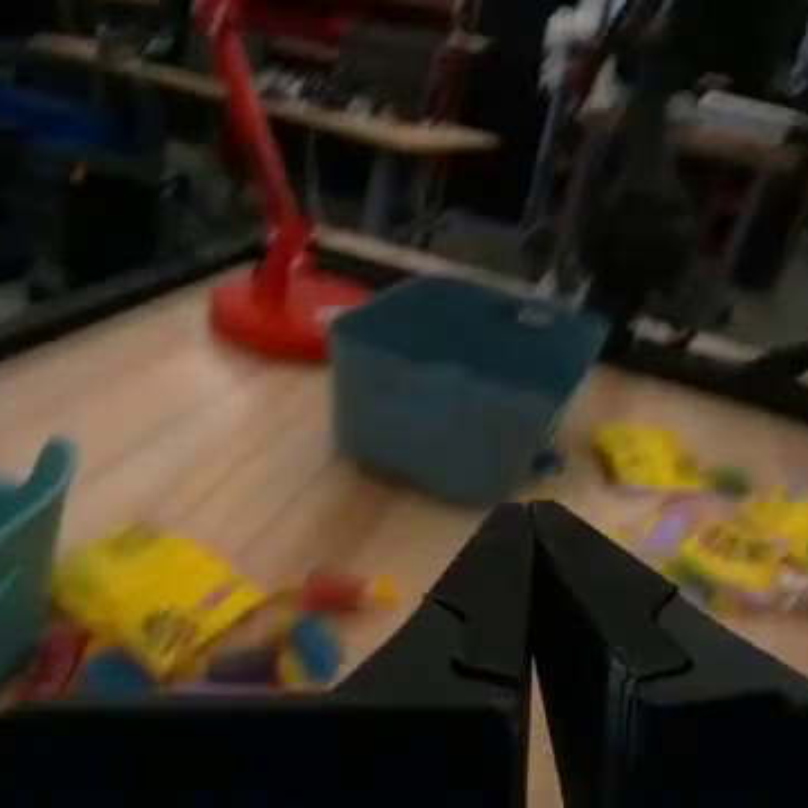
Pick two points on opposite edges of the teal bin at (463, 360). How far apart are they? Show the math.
Physical size ≈ 13.1 cm
Edge pixels: (330, 347), (557, 419)
Size in pixels = √((557 - 330)² + (419 - 347)²) = 238 px
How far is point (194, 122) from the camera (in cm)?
362.9
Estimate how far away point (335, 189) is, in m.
3.06
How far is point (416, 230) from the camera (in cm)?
353.6
